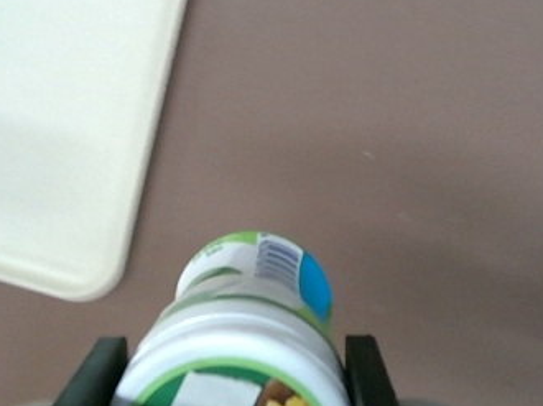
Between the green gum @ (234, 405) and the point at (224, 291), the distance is 29 mm.
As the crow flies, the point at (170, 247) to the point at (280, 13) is 167 mm.
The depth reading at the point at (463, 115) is 383 mm.
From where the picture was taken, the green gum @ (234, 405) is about 133 mm away.
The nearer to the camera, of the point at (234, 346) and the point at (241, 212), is the point at (234, 346).
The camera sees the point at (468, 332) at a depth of 428 mm.
